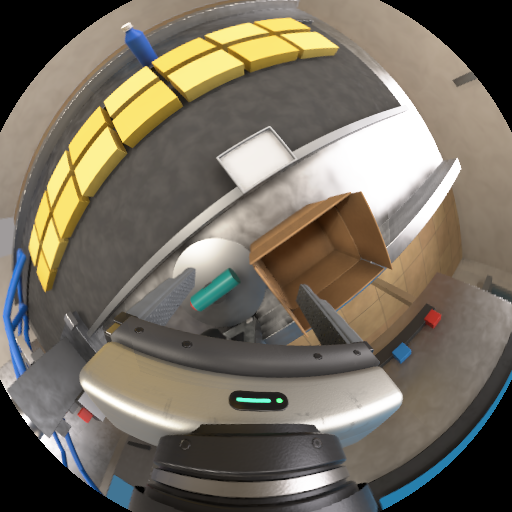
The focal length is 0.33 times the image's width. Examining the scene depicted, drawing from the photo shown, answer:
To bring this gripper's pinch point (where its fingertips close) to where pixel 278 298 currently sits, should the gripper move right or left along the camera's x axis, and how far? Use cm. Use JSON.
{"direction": "right", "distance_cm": 3.9}

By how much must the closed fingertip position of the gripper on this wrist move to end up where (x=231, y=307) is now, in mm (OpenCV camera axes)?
(-46, 84, 179)

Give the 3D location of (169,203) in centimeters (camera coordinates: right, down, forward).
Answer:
(-20.8, -12.6, 36.3)

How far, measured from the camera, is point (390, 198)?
394 millimetres

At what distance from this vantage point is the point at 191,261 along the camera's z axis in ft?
1.18

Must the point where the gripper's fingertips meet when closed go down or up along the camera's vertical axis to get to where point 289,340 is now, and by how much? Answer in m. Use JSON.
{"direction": "down", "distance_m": 0.155}

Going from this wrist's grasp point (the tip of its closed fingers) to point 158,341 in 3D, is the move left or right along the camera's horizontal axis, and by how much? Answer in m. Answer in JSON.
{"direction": "left", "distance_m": 0.030}

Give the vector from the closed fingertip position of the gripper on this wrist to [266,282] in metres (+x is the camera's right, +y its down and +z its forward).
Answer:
(0.023, -0.005, -0.001)

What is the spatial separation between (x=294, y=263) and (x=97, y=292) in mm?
646

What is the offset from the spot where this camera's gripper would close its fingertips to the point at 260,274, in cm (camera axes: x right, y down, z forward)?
(1.6, -1.5, -0.3)

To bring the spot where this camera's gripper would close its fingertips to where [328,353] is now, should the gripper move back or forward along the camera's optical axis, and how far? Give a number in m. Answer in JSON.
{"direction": "back", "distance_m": 0.137}

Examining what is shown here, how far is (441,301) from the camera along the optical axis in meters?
0.41

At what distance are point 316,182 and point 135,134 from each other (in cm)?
48.8

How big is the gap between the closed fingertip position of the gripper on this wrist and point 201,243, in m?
0.20

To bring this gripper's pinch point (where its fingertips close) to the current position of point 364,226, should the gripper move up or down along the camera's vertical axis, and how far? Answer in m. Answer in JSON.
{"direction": "up", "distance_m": 0.082}

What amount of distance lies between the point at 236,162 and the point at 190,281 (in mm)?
276

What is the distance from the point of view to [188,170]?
0.35 m

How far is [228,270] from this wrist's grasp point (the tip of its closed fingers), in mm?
135

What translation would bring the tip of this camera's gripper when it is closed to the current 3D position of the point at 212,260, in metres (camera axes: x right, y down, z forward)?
(-0.083, -0.027, 0.155)
